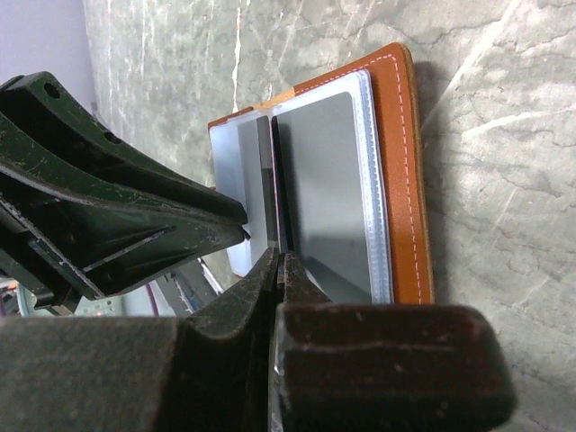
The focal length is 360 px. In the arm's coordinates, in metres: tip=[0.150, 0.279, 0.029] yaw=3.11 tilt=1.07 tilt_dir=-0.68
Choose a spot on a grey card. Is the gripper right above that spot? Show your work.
Grey card: at (317, 132)
Spot straight below the gripper: (302, 249)
Offset right in the picture ≈ 0.009 m
Offset up in the picture ≈ 0.050 m
Picture right, in the arm's axes = (cos(yaw), sin(yaw)) = (cos(3.11), sin(3.11)) = (-1.000, 0.032)
Picture up, in the arm's axes = (-sin(yaw), cos(yaw)) = (-0.032, -1.000)
Move = offset right · picture right + offset up · picture up = 0.009 · (-1.000, 0.032) + 0.050 · (-0.032, -1.000) = (-0.011, -0.050) m
Target = tip + move = (0.150, 0.279) + (-0.011, -0.050) = (0.139, 0.229) m
Length of the move = √((-0.011)² + (-0.050)²) = 0.051 m
Lined up (within 0.02 m)? 0.051 ≥ 0.02, so no
